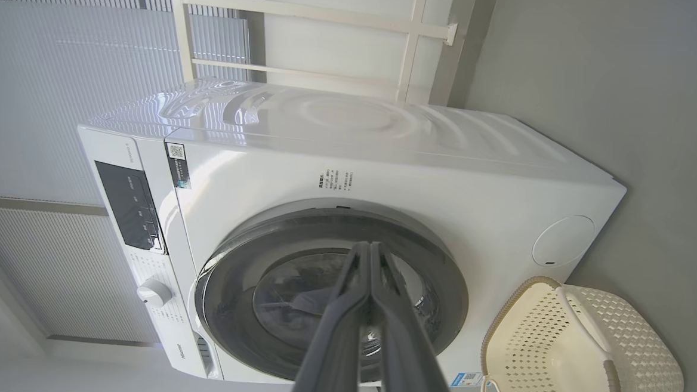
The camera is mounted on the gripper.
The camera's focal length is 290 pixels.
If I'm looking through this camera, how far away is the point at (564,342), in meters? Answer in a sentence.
The point at (564,342) has a depth from the camera of 0.507 m.
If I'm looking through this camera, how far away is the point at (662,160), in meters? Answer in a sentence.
The point at (662,160) has a depth from the camera of 0.374 m.
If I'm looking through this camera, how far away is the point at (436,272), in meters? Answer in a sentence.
The point at (436,272) has a depth from the camera of 0.429 m.
